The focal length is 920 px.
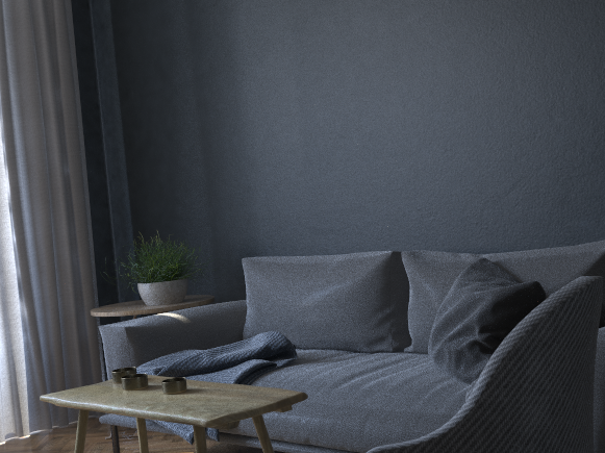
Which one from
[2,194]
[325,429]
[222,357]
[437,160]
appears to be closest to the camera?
[325,429]

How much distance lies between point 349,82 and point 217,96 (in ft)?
2.84

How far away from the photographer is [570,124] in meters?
3.28

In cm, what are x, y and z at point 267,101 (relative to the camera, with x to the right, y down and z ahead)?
(-17, -59, 432)

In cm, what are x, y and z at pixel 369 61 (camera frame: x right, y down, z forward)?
(28, -69, 388)

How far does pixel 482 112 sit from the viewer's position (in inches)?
139

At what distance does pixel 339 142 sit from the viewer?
4031 millimetres

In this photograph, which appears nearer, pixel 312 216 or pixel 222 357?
pixel 222 357

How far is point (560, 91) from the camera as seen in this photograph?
3.29m

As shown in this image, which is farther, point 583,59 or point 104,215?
point 104,215

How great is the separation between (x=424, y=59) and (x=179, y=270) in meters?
1.48

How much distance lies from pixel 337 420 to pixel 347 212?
134cm

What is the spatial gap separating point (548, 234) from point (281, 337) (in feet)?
3.42

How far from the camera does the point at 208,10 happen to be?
179 inches

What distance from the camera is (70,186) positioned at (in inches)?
192

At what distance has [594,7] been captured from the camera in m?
3.18

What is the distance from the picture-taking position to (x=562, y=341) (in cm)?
158

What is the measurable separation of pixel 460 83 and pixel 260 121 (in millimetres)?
1131

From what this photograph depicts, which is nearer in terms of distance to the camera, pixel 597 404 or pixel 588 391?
pixel 588 391

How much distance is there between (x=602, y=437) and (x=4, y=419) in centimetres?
317

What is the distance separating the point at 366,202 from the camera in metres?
3.96

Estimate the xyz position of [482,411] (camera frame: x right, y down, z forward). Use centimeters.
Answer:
(30, 30, 154)

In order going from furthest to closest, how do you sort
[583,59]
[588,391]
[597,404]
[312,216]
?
[312,216]
[583,59]
[597,404]
[588,391]
